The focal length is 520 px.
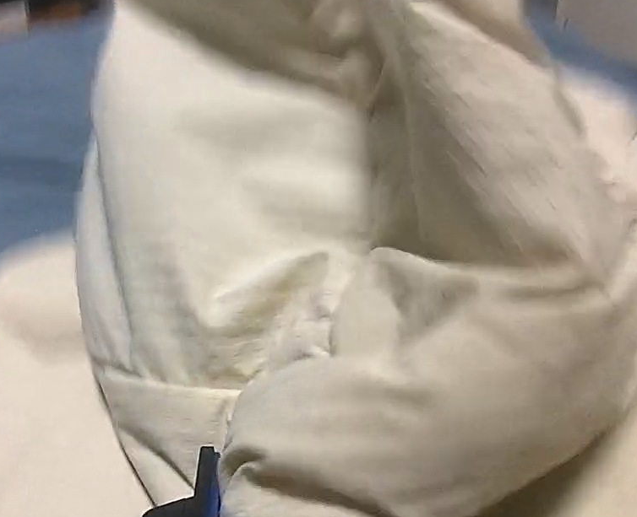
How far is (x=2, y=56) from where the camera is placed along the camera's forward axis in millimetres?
580

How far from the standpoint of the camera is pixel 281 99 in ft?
0.55

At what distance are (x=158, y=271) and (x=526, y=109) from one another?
10.3 centimetres

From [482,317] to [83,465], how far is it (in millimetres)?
142

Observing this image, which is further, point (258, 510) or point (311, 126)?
point (311, 126)

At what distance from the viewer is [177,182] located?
0.15 meters

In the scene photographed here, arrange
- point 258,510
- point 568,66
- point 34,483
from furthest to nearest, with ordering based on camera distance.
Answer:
point 568,66 → point 34,483 → point 258,510

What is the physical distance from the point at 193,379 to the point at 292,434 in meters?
0.04

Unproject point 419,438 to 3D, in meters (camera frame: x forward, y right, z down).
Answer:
(0.092, 0.020, 0.033)

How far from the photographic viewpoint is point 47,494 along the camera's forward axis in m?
0.14

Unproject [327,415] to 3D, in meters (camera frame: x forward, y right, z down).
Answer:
(0.096, 0.002, 0.030)

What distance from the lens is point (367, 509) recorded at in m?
0.09

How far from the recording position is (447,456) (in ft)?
0.30

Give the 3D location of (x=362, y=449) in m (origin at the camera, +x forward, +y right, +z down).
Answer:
(0.092, 0.009, 0.035)

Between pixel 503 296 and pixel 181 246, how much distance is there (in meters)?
0.09

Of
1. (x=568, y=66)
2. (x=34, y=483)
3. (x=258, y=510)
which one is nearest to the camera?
(x=258, y=510)

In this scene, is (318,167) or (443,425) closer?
(443,425)

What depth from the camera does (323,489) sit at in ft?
0.29

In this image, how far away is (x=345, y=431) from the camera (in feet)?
0.31

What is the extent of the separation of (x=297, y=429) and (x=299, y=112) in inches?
4.18

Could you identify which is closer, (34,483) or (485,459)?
(485,459)

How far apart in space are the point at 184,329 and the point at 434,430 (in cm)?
7.1

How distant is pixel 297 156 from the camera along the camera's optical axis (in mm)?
156
